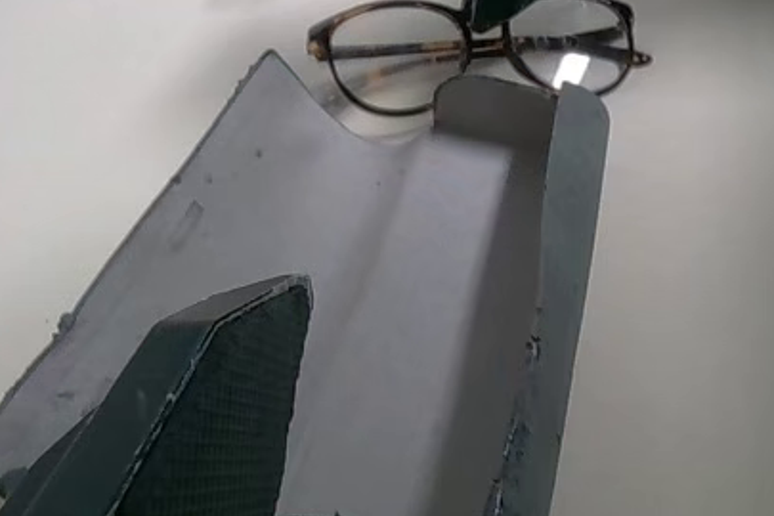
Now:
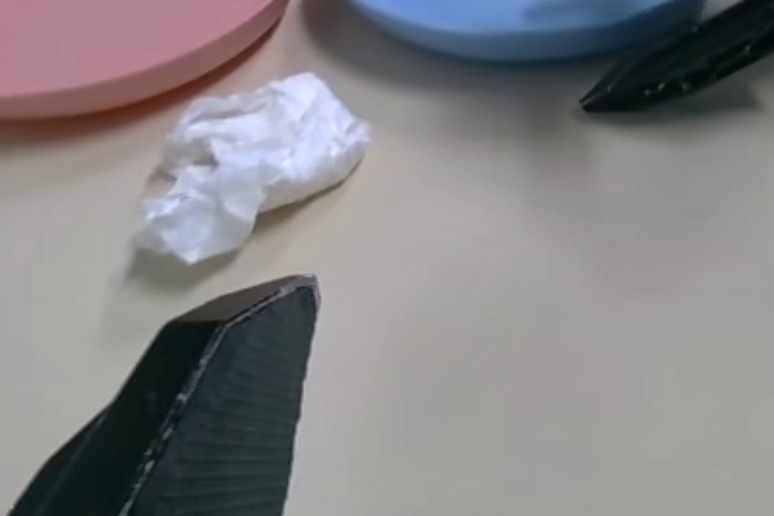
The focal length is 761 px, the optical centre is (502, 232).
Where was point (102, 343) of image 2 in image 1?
[205, 6]
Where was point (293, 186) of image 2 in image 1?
out of view
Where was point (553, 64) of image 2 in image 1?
out of view
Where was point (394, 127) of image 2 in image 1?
out of view
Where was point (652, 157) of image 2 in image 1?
out of view
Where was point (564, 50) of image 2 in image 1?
out of view
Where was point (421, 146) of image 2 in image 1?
out of view
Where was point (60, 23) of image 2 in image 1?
out of view
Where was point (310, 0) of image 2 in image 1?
out of view
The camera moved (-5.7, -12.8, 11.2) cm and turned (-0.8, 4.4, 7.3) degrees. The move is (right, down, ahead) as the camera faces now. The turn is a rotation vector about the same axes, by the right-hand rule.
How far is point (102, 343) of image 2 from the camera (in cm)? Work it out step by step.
In image 1: (205, 6)
Lens distortion: small
Corrected for the turn = (205, 6) rotated by (0.8, -4.4, -7.3) degrees = (106, 31)
Parallax in y = 31 - 343 = -312 px
Pixels from centre = 31 - 232 = -201 px
Depth = (focal length × move down - pixels from centre × move ahead) / parallax = (761 × (-12.8) - (-201) × 11.2) / (-312) = (-9740.8 - (-2251.2)) / (-312) = -7489.6 / (-312) = 24.0 cm
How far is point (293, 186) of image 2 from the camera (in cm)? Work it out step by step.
In image 1: out of view, so can't triangulate
Depth ≈ 26.5 cm
